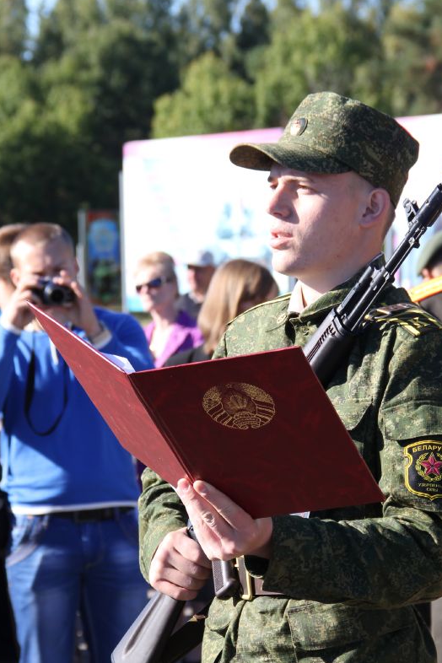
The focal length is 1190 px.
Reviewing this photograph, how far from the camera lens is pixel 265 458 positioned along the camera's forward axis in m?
1.84

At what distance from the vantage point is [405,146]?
2.39 meters

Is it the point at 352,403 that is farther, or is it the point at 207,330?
the point at 207,330

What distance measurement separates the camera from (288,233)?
2.31 metres

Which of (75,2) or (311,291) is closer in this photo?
(311,291)

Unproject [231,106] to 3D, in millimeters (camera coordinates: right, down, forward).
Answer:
(592, -12573, 66703)

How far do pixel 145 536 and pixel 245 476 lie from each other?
0.60 m

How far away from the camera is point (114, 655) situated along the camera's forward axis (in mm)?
2621

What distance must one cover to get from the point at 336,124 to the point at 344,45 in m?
65.3

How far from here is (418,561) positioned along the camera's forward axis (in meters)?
1.99

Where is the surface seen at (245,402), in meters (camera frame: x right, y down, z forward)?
(0.04, 0.11, 1.79)

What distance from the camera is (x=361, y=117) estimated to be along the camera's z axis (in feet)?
7.69

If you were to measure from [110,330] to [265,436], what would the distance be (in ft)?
9.26

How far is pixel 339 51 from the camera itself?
6510 cm

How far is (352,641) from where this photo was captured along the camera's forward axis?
2.11 meters

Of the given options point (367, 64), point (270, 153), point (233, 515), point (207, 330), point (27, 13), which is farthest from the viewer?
point (27, 13)

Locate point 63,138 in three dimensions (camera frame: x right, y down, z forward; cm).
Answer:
(-846, -1037, 6426)

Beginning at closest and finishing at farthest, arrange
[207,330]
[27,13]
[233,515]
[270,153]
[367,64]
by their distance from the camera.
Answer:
[233,515]
[270,153]
[207,330]
[367,64]
[27,13]

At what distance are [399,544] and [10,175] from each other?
62.3m

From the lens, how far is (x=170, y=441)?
184 centimetres

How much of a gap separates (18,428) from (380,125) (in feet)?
7.88

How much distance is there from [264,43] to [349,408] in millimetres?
76944
